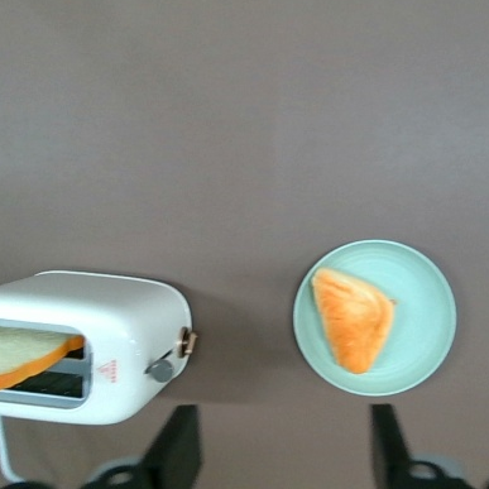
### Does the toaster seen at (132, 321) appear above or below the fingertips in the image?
Above.

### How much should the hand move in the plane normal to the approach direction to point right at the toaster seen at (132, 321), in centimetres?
18.6 cm to the left / 6.8 cm down.

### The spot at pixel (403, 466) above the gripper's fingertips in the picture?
No.

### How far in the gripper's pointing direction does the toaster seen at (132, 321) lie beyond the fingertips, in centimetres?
Roughly 34.4 cm.

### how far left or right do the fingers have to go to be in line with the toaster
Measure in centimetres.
18.6 cm to the left.

